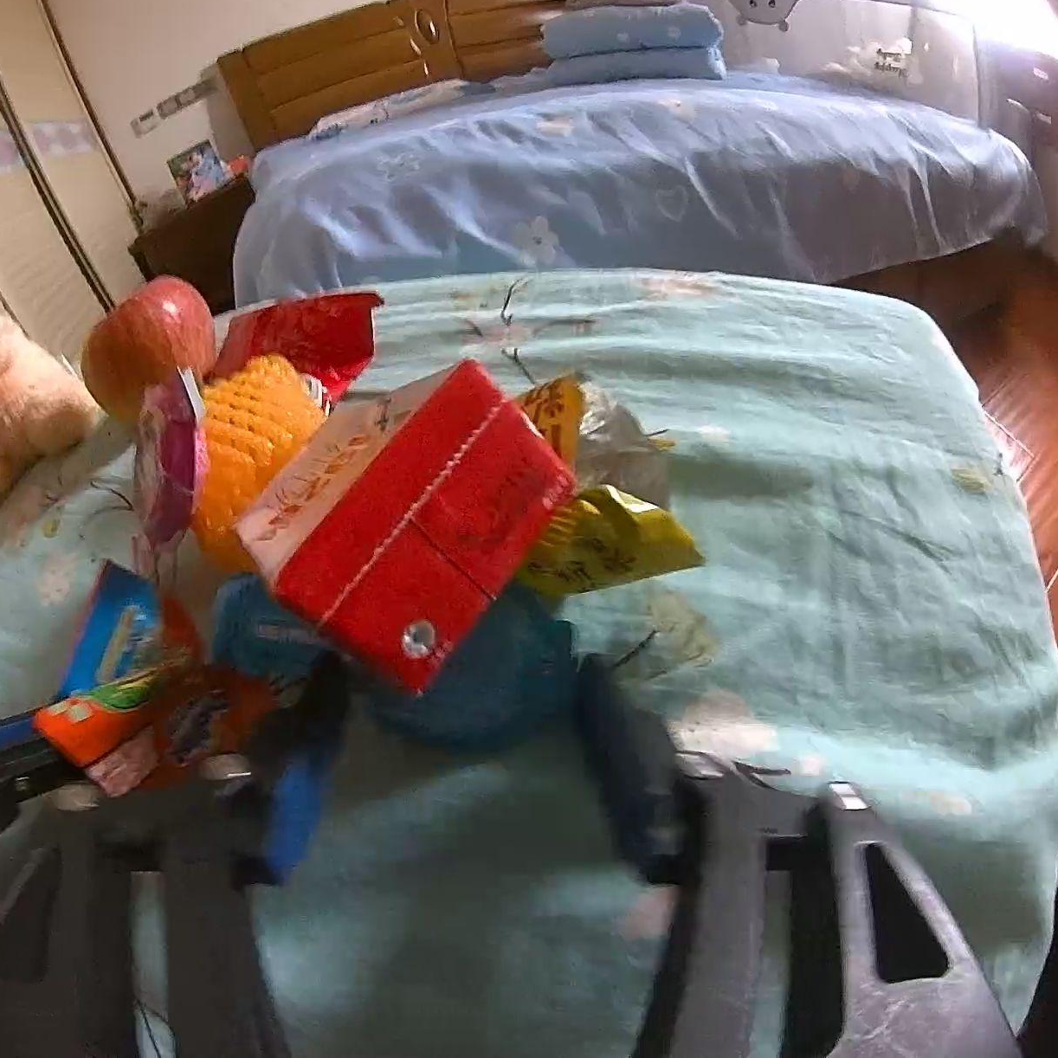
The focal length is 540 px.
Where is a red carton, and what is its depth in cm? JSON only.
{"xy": [423, 493], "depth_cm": 7.4}
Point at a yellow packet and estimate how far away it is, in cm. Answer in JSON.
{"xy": [606, 536], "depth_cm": 9.5}
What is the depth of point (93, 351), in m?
0.240
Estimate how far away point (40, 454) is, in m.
0.317
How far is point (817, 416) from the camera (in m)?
0.148
